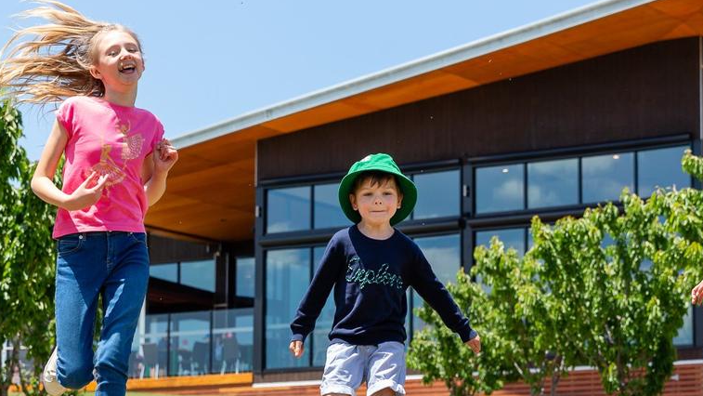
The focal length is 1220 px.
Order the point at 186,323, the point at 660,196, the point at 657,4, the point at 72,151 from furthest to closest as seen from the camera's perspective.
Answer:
the point at 186,323 > the point at 657,4 > the point at 660,196 > the point at 72,151

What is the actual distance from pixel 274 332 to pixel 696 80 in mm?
12434

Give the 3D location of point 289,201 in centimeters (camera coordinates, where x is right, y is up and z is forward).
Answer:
(-153, -8, 3032)

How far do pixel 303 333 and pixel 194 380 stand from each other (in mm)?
27412

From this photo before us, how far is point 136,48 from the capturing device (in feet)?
18.5

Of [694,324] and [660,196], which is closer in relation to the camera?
[660,196]

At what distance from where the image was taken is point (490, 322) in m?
19.2

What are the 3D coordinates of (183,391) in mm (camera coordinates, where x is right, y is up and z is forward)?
(-4578, -5286, 33630)

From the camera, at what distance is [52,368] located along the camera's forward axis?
5411 millimetres

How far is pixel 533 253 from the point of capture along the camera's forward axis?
18360 mm

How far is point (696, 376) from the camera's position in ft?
78.7

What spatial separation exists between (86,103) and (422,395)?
23.6m

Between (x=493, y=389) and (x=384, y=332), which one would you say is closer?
(x=384, y=332)

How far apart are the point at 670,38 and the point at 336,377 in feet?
68.1

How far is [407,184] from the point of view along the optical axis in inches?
252

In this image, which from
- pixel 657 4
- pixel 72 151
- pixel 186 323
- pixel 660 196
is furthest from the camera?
pixel 186 323

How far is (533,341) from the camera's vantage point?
18781 millimetres

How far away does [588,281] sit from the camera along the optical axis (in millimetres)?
17927

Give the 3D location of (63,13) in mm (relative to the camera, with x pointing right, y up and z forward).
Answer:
(-1382, 887, 5953)

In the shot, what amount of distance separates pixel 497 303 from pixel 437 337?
4.34ft

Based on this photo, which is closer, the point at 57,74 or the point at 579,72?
the point at 57,74

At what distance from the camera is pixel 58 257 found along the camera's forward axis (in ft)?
17.9

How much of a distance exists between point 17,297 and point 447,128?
48.4 ft
